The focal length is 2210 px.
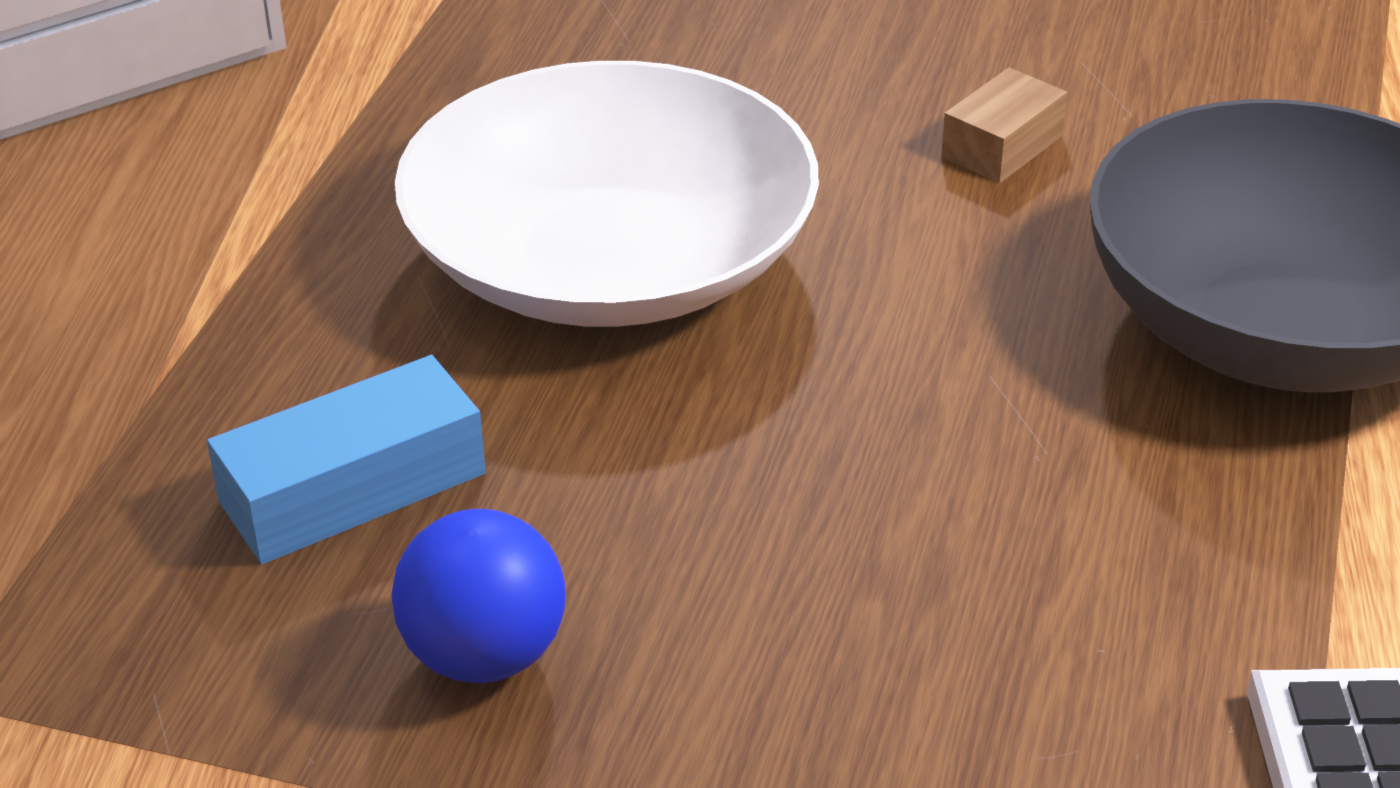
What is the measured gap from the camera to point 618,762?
2.321 ft

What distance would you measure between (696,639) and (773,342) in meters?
0.163

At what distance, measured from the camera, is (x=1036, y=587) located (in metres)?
0.766

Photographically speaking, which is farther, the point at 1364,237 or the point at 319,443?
the point at 1364,237

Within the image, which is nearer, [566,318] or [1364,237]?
[566,318]

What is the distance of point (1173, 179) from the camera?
906mm

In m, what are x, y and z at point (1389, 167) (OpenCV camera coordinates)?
(0.280, -0.092, 0.898)

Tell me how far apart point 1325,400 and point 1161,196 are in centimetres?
11.5

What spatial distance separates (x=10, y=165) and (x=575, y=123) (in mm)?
1696

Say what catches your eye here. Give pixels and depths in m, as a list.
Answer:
- block (1003,124): 0.946 m

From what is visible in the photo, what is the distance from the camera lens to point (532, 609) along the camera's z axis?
70.4cm

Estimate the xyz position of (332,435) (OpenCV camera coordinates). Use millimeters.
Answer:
(-130, 15, 783)

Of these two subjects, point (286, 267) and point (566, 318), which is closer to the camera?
point (566, 318)

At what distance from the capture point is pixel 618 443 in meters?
0.825

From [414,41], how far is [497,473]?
0.309 metres

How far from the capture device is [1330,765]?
68.3 cm

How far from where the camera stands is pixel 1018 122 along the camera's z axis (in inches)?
37.30

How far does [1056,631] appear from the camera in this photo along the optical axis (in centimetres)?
75.0
